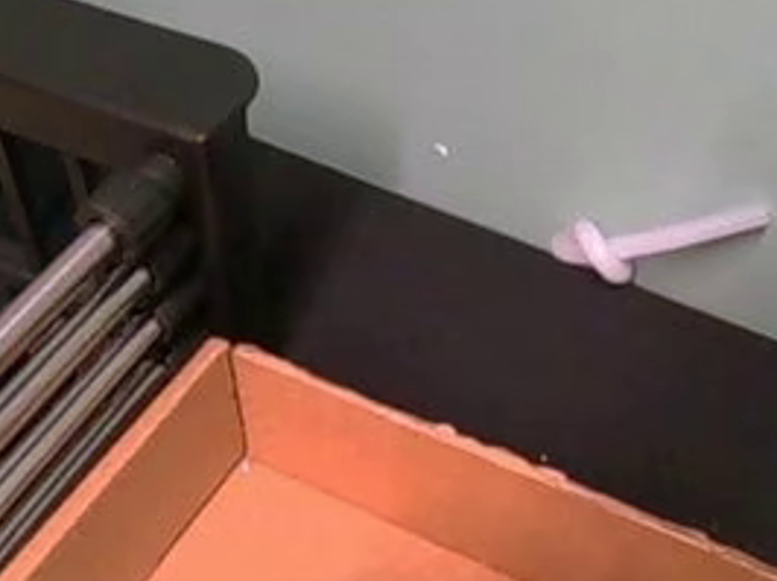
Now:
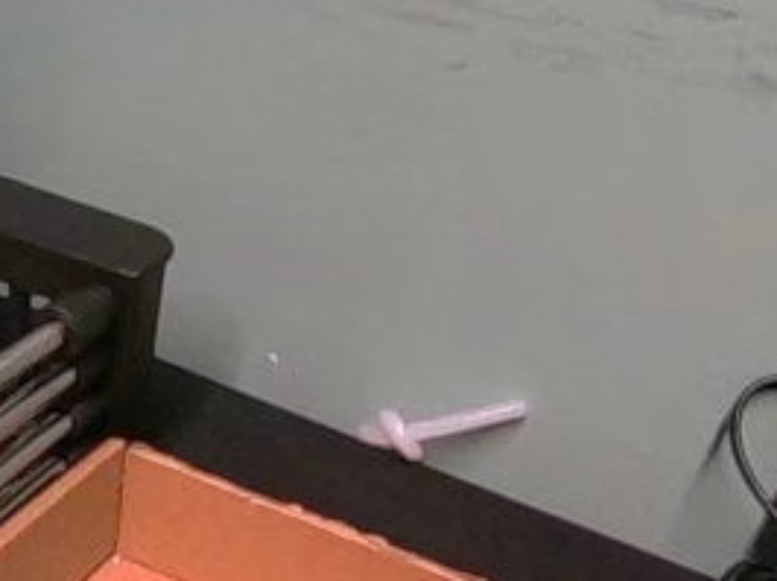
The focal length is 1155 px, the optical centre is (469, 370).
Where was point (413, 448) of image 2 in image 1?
[617, 268]
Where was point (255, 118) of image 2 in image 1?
out of view
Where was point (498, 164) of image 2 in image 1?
out of view
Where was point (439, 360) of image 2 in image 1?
[646, 155]
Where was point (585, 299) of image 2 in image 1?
out of view
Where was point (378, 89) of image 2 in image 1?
out of view
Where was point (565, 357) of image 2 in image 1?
out of view
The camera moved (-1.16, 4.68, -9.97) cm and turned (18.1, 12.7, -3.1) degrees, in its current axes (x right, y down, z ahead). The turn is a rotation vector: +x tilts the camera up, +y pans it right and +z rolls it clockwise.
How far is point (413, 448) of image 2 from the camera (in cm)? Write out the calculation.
Match in image 1: (617, 268)
Lens distortion: small
Corrected for the turn = (617, 268) rotated by (-18.1, -12.7, 3.1) degrees = (354, 640)
Disparity in y = 640 - 448 = 192 px
Pixels from centre = 640 - 370 = 270 px
Depth = (focal length * move down - pixels from centre * move ahead) / disparity = (1155 * 4.68 - 270 * (-9.97)) / 192 = (5405.4 - (-2691.9)) / 192 = 8097.3 / 192 = 42.2 cm
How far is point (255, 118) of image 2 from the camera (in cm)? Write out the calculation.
Match in image 1: out of view, so can't triangulate
Depth by eye: about 40.6 cm
